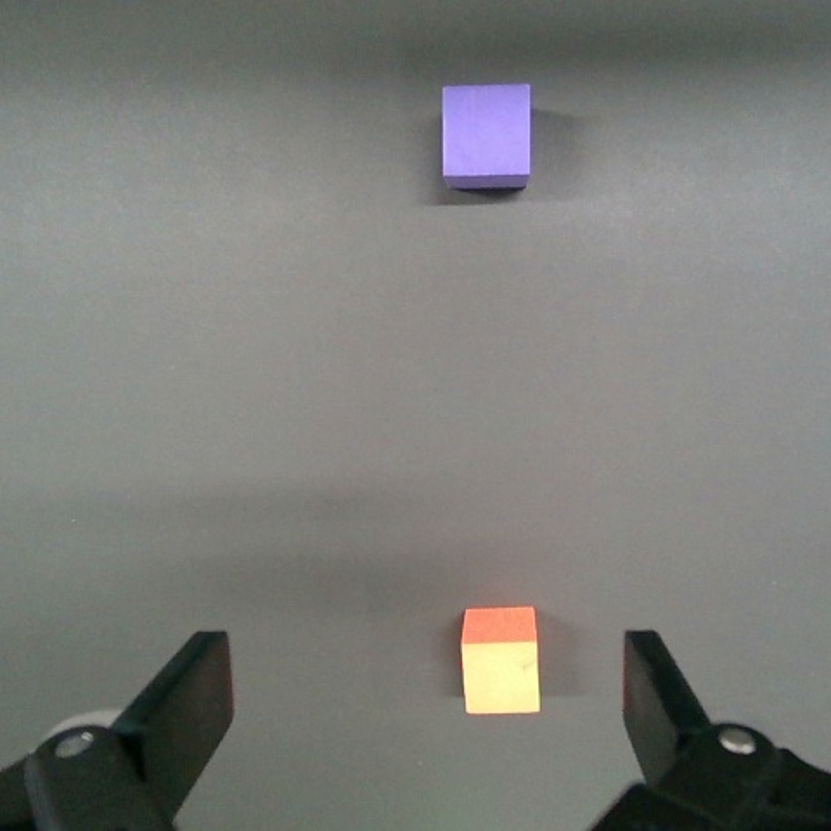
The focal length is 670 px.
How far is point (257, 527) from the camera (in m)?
0.59
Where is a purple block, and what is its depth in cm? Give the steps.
Location: (485, 120)
Opposite edges: (486, 85), (486, 187)
Size in the image = 187 - 85 = 102 px
Physical size ≈ 6.7 cm
Distance = focal length × physical size / size in the image = 670 × 6.7 / 102 = 44.0 cm
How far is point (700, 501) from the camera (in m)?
0.56
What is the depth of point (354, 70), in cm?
51.3
